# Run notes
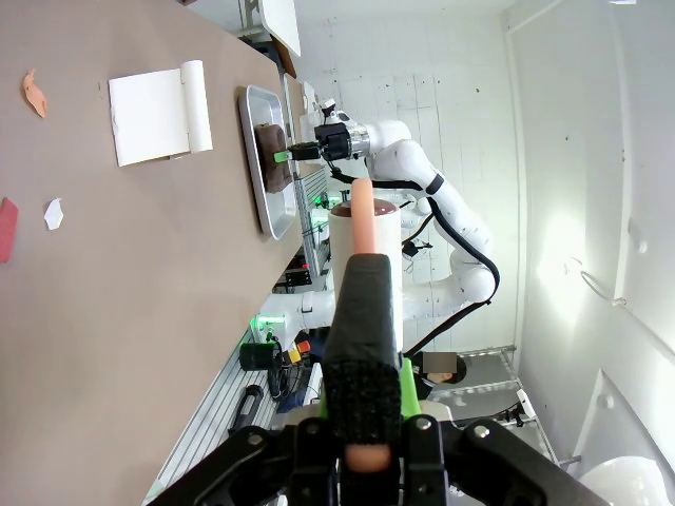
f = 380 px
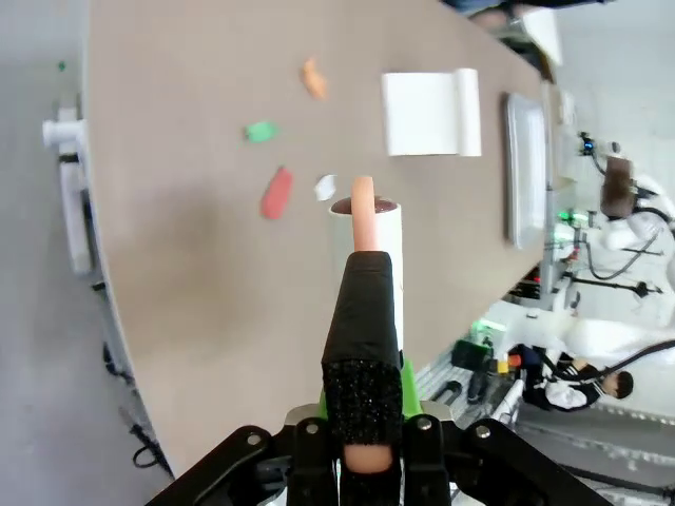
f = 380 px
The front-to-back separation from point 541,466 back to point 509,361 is 1.1 metres.
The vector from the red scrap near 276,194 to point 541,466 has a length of 0.3 metres.
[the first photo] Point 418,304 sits 1.1 metres from the camera.
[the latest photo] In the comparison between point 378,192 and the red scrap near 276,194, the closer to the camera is the red scrap near 276,194.
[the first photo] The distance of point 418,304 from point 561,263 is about 2.5 metres.
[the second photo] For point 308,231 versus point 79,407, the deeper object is point 79,407.
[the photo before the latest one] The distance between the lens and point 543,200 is 3.1 metres.
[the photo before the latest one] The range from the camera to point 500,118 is 3.4 metres.
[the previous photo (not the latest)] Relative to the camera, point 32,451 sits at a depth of 0.2 metres.
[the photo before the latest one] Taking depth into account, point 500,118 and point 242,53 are 3.3 metres apart.
